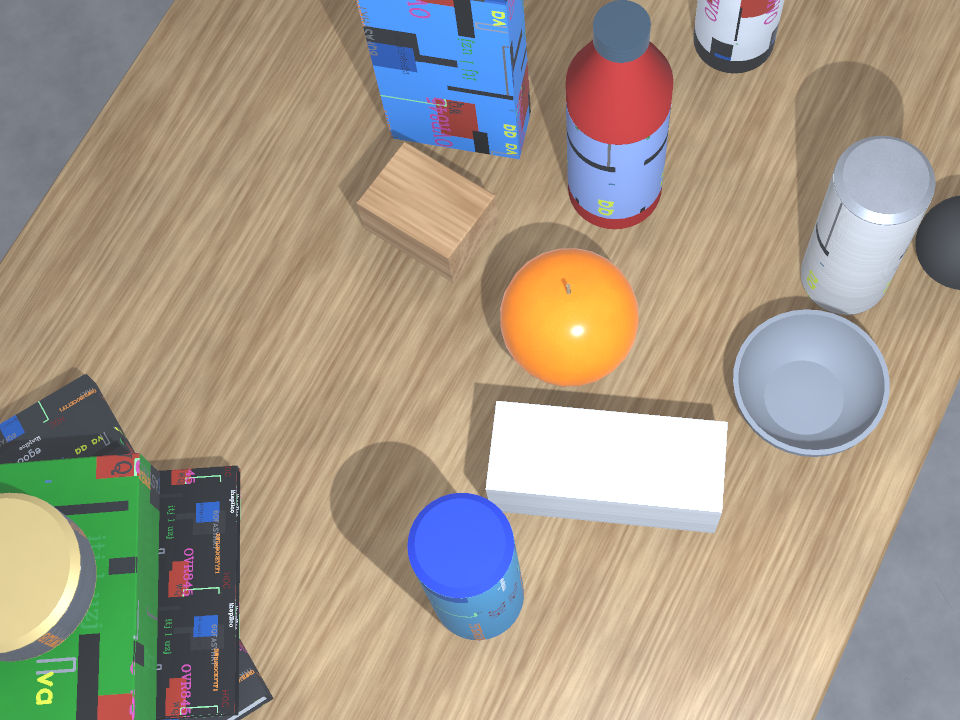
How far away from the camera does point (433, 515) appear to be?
71.4cm

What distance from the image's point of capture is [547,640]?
82.1 centimetres

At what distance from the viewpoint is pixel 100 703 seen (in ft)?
2.47

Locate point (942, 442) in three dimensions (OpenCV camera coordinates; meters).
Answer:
(0.483, 0.086, 1.502)

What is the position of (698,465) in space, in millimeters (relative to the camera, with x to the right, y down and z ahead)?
(122, 59, 801)

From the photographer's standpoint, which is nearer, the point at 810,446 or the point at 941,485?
the point at 810,446

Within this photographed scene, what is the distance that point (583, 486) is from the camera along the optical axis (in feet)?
2.63

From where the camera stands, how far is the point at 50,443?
2.830 ft

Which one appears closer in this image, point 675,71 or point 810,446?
point 810,446

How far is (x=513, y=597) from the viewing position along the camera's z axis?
0.77m

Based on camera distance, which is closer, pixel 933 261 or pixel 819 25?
pixel 933 261

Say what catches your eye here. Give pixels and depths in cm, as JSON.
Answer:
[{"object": "bowl", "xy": [811, 383], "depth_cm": 86.0}]

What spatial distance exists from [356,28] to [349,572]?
1.224 feet

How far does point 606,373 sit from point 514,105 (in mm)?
172

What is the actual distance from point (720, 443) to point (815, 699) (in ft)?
0.50

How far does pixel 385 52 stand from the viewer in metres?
0.84

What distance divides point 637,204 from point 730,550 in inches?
8.55

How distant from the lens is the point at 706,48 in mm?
930
